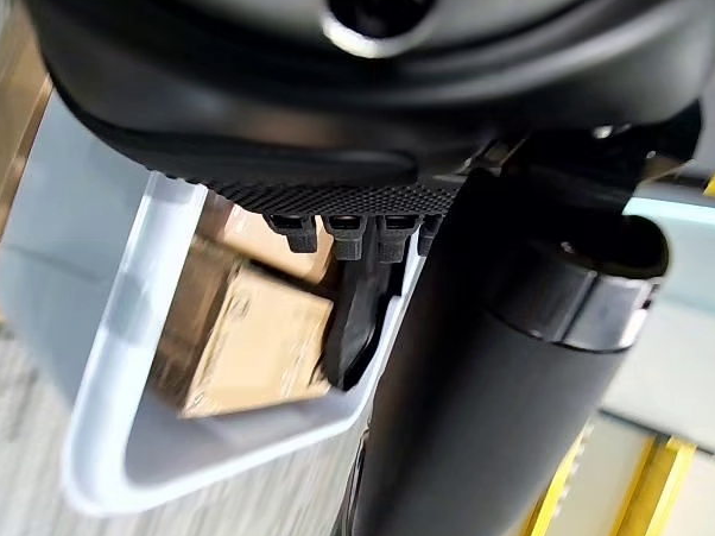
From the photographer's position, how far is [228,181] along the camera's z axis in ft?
0.226

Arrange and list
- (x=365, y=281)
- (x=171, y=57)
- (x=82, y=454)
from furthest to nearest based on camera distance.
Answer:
(x=365, y=281), (x=82, y=454), (x=171, y=57)

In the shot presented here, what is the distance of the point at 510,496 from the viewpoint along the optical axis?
62mm

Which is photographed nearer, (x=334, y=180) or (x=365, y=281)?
(x=334, y=180)

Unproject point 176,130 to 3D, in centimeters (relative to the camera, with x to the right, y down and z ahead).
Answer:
(-2.7, -2.1, 5.6)

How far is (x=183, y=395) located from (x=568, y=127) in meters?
0.333

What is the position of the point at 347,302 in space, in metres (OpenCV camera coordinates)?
(-0.012, 0.043, 0.440)

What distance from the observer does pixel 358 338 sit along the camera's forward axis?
479mm

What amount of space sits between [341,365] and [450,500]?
1.333 feet

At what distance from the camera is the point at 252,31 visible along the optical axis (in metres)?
0.045

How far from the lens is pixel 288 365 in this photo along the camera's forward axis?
396 millimetres

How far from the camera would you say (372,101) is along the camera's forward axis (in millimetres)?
49

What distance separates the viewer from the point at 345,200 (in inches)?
3.73

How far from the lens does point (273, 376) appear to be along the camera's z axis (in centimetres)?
38.0

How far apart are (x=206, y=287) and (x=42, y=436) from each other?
1.846ft

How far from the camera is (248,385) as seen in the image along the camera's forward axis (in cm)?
35.1

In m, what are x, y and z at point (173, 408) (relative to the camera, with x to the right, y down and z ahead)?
(-0.157, 0.121, 0.311)

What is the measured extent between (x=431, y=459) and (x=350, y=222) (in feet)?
0.307

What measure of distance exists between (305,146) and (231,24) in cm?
1.7

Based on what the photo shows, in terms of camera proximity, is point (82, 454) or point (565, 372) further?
point (82, 454)

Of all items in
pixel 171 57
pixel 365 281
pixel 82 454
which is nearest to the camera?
pixel 171 57

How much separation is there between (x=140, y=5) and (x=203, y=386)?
31.2cm
